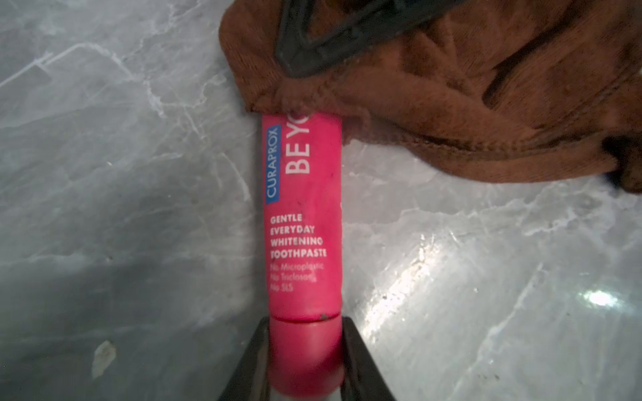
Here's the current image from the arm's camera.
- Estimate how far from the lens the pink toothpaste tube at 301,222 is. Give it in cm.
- 8.4 centimetres
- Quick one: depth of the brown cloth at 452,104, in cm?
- 9.4 centimetres
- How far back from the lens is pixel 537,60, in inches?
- 4.3 inches
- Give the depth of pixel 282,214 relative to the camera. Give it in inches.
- 3.4 inches
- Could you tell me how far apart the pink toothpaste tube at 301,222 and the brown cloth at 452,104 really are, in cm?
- 7.8 centimetres
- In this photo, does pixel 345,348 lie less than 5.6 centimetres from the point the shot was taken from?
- no
